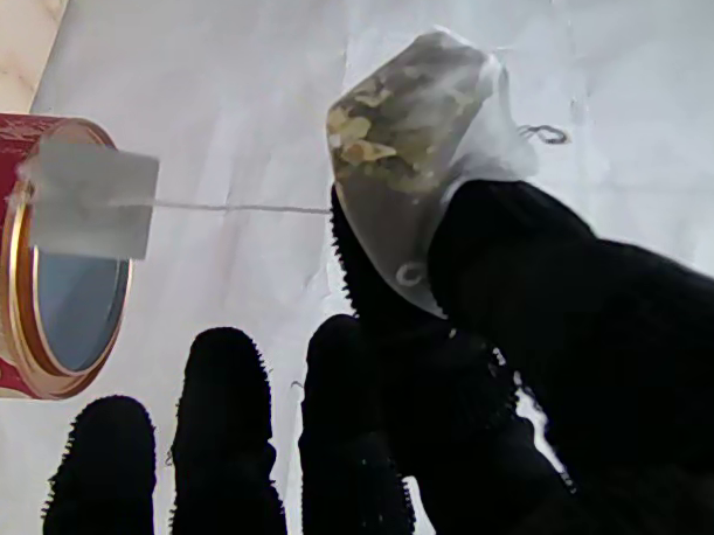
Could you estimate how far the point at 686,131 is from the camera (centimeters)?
Around 52.4 cm.

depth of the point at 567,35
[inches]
Around 22.2 in.

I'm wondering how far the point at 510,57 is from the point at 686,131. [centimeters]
Around 15.6 cm.

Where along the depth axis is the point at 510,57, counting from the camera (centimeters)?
Around 55.4 cm.

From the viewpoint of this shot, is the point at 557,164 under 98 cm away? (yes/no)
Yes.

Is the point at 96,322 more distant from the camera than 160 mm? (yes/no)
Yes.

